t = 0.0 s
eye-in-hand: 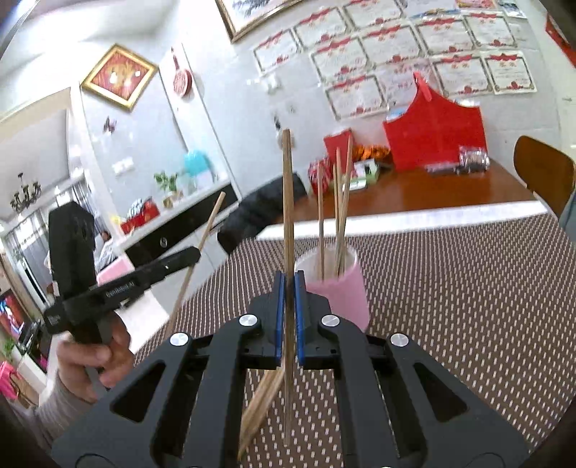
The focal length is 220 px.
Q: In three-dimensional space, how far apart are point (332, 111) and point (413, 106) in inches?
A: approx. 17.5 inches
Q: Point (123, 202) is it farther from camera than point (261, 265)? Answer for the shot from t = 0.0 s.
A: yes
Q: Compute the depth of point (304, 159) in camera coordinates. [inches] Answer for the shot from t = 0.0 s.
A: approx. 46.6 inches
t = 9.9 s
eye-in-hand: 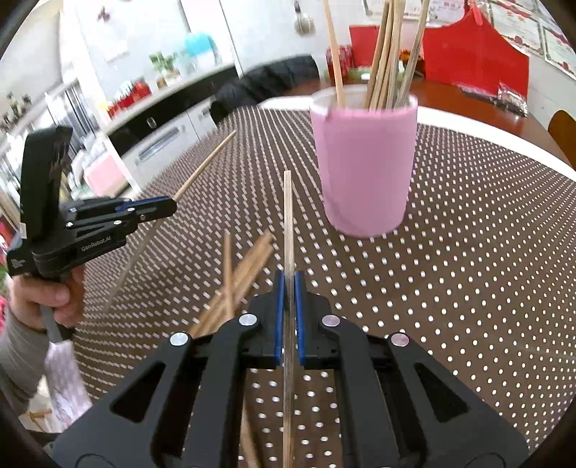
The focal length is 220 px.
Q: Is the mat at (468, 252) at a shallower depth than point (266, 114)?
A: yes
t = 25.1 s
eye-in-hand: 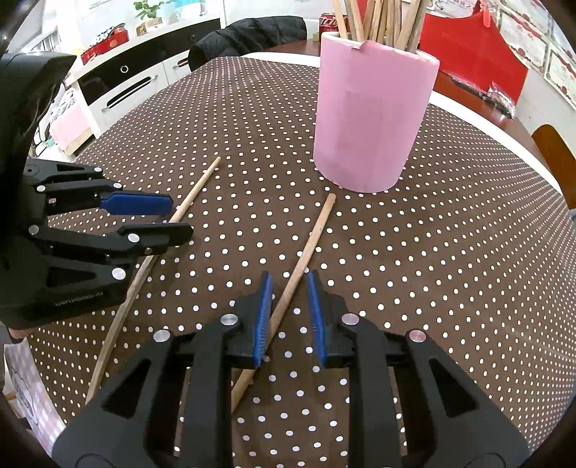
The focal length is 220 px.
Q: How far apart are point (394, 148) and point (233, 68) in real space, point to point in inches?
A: approx. 14.7 inches
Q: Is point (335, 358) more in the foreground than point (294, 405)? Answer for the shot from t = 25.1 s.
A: yes
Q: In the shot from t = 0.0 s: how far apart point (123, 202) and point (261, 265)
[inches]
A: approx. 46.7 inches
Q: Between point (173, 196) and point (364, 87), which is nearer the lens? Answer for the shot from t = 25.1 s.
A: point (364, 87)
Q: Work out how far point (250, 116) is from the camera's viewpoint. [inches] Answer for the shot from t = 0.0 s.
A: approx. 47.5 inches
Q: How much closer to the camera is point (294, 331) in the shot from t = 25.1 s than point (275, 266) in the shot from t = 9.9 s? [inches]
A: 3.0 inches
